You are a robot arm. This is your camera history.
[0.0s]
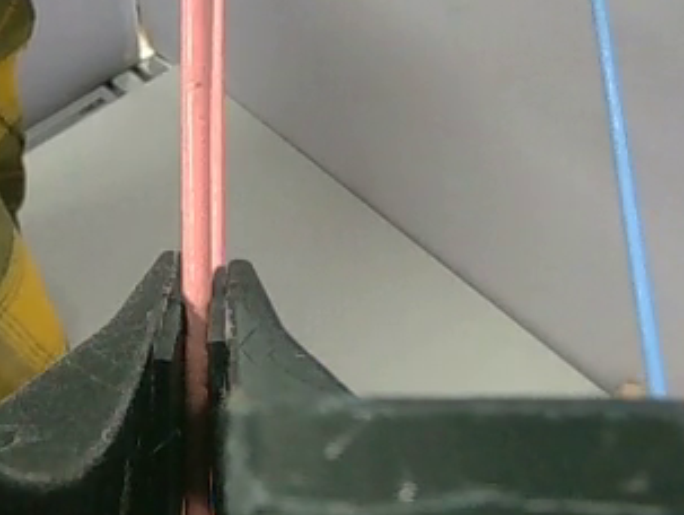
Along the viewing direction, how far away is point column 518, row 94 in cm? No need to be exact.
Around 51 cm
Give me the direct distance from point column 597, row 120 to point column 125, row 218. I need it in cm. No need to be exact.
Around 36 cm
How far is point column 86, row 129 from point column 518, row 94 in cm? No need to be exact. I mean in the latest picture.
Around 38 cm
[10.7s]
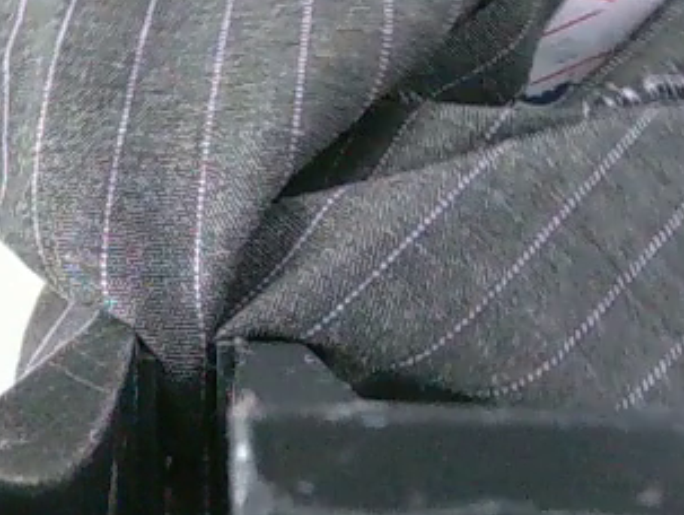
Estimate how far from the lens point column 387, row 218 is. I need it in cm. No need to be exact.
Around 12 cm
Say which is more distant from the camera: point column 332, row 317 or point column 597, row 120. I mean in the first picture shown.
Point column 332, row 317
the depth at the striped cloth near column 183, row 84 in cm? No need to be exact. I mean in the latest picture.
Around 12 cm
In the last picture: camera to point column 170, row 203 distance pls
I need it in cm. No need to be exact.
Around 11 cm
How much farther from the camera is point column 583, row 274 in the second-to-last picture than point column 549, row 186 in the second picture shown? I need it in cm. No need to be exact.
44 cm
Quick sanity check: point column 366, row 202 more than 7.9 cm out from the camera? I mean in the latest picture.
Yes
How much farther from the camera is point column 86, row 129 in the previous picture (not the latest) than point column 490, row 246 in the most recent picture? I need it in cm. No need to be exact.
60 cm
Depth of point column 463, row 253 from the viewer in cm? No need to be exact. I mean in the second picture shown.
Around 12 cm
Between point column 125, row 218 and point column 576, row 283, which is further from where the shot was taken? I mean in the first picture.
Point column 125, row 218
